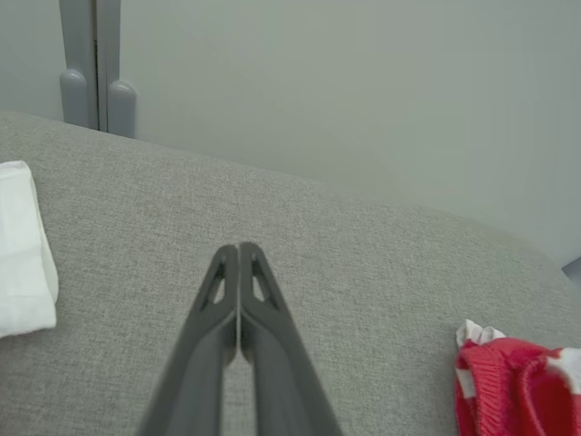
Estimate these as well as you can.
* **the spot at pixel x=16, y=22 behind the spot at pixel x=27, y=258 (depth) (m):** 0.26
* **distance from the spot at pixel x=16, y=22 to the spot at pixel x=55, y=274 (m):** 0.45
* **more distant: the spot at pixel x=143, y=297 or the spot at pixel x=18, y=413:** spot at pixel x=143, y=297
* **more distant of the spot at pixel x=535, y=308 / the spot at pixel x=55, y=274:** spot at pixel x=535, y=308
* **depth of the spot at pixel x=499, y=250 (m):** 0.36
